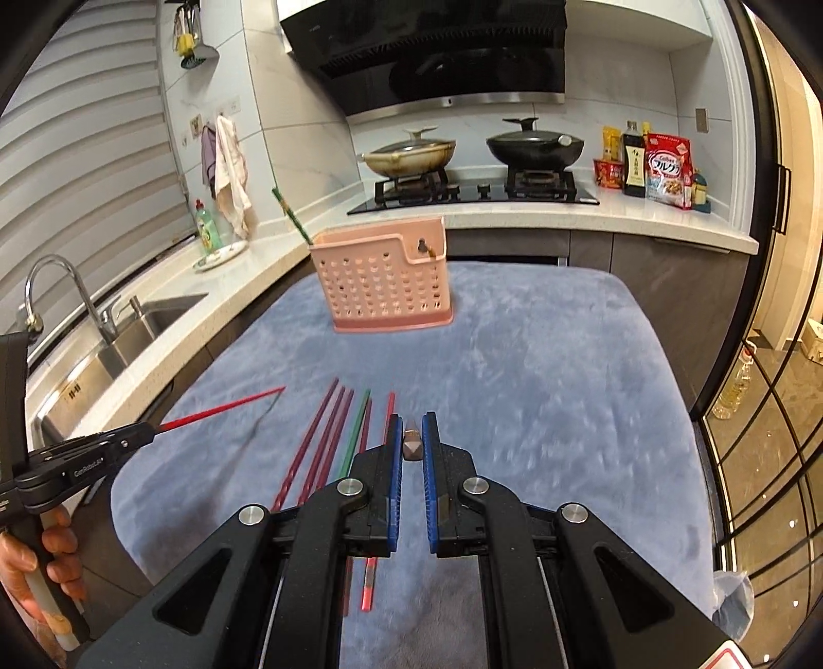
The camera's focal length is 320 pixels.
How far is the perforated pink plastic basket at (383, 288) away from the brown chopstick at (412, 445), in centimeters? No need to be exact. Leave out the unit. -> 34
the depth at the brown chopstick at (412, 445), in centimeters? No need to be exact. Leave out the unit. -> 11
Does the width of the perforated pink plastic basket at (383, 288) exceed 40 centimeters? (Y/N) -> N
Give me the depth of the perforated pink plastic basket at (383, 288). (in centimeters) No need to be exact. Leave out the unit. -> 43
